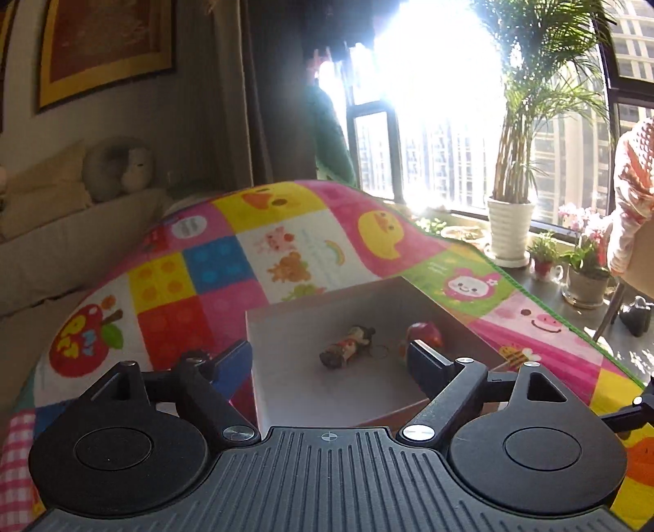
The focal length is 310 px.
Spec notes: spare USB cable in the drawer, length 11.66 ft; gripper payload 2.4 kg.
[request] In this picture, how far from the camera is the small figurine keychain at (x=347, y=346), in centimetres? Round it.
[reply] 33
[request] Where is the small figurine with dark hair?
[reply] It's lying in the shallow open box on the colorful patterned cloth.
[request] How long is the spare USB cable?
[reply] 11.66 ft
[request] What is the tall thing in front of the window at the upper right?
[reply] a potted plant in a white pot
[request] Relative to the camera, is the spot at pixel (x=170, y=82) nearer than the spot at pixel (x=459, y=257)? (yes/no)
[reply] No
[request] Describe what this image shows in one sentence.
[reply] A black gripper points at a shallow open box holding a small figurine and a red item, on a bright patchwork-print cloth, with a sofa and potted plants by a sunny window behind.
